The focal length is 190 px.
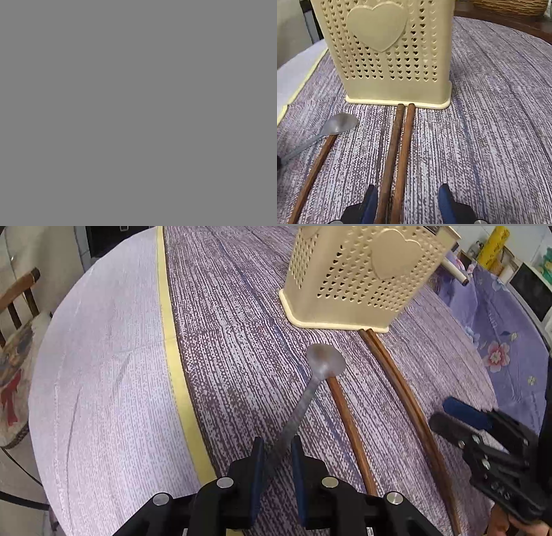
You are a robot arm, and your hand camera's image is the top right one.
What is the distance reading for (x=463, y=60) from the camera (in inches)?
11.94

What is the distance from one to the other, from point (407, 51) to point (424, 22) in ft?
0.111

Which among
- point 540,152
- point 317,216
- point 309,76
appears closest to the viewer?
point 317,216

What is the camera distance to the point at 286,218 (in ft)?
0.391

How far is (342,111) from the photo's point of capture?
0.725 feet

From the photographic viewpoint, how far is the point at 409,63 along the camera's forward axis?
0.183 metres

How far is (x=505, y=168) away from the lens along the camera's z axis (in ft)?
0.487

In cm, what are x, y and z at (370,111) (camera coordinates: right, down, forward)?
(-5.1, -0.1, 21.5)

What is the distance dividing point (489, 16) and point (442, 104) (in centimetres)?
59.3

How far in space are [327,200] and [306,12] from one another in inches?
41.21

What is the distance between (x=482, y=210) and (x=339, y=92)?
0.760 ft

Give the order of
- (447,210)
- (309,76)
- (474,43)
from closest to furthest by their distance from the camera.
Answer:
(447,210) < (309,76) < (474,43)

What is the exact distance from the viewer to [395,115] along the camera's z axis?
20.4 cm

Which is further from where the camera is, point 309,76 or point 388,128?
point 309,76

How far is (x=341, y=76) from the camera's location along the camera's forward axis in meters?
0.211

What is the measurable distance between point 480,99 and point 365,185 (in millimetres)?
163

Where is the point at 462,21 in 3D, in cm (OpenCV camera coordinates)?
(14.1, -27.4, 50.8)

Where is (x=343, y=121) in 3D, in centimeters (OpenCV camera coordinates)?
(-8.2, 0.9, 20.8)

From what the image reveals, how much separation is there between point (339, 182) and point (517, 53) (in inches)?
14.92

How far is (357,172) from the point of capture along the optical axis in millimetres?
156

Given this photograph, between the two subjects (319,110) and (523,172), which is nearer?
(523,172)

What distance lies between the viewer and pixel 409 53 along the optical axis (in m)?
0.175
